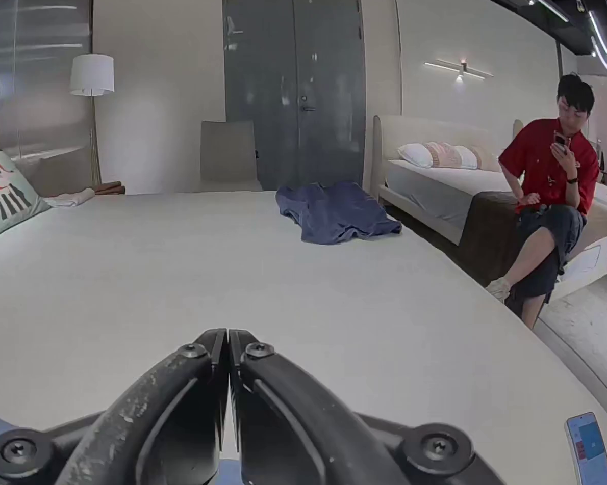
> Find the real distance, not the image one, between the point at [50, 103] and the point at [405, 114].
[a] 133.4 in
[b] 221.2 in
a
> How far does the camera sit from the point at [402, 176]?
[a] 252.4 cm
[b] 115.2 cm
a
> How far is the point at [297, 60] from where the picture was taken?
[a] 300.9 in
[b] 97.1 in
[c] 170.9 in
b
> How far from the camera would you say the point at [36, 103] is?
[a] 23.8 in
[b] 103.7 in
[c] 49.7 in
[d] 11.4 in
c
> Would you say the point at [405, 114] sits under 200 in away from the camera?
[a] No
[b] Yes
b
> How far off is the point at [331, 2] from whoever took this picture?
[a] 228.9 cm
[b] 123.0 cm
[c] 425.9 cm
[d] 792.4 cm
a
